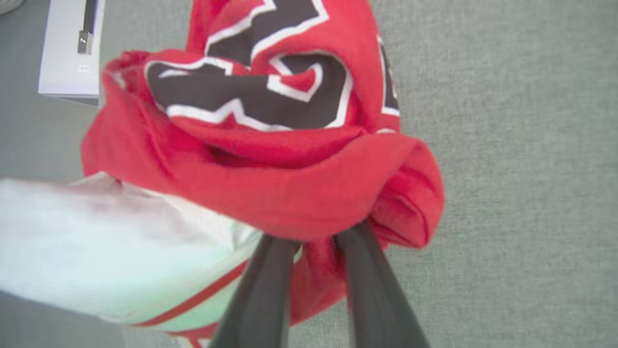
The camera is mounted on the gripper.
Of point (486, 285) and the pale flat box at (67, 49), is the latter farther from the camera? yep
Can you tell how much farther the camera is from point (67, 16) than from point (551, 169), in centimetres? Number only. 31.2
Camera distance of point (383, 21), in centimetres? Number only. 12.6
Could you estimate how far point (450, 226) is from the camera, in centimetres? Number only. 11.9
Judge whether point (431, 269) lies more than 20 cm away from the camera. nope
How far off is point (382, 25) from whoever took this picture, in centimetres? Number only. 12.5
